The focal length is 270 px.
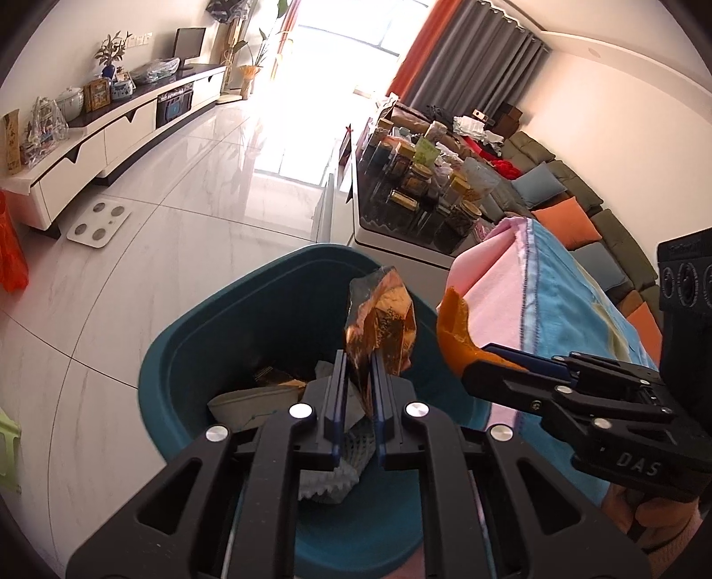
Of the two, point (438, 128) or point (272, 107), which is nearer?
point (438, 128)

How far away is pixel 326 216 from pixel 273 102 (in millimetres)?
1912

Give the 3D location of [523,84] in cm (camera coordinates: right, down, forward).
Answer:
(208.9, -254.4, 225.5)

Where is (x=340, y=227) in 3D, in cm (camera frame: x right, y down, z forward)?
(-6.0, -19.6, 90.2)

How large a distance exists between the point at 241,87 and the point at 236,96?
117 millimetres

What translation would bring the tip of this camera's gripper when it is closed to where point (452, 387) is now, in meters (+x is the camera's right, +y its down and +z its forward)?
(0.069, 0.040, 0.054)

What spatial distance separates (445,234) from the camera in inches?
34.18

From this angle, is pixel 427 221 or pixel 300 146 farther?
pixel 300 146

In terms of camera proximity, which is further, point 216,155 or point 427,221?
point 216,155

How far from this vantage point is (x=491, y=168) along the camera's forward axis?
1.934 metres

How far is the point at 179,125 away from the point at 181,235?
3.777 ft

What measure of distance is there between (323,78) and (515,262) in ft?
11.530

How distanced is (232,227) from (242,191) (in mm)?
298

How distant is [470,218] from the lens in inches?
34.80

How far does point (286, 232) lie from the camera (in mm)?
1157

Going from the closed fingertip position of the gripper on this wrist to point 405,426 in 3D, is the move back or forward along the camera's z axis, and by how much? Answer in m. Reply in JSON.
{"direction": "back", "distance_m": 0.057}

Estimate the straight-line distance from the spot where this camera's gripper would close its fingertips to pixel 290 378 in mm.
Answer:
145

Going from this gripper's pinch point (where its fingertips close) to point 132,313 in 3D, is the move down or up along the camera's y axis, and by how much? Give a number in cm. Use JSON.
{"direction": "down", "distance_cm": 5.0}

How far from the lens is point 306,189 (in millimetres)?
1443

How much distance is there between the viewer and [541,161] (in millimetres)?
1863

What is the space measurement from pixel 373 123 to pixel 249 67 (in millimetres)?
1930

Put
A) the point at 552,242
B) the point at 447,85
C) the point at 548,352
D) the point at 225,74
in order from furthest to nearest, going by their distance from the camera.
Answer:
the point at 447,85, the point at 225,74, the point at 552,242, the point at 548,352

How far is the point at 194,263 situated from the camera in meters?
0.848

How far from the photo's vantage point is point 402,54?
7.415 ft

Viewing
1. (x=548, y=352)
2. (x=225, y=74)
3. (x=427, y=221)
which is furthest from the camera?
(x=225, y=74)

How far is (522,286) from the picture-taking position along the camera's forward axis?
0.722 ft

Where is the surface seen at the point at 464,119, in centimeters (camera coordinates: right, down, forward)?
(108.8, -170.7, 227.2)
